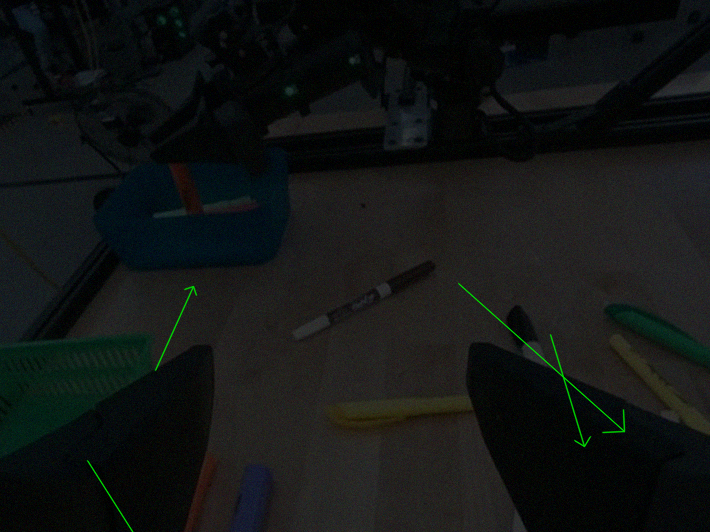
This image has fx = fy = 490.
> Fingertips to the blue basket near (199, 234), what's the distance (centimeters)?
~35.9 cm
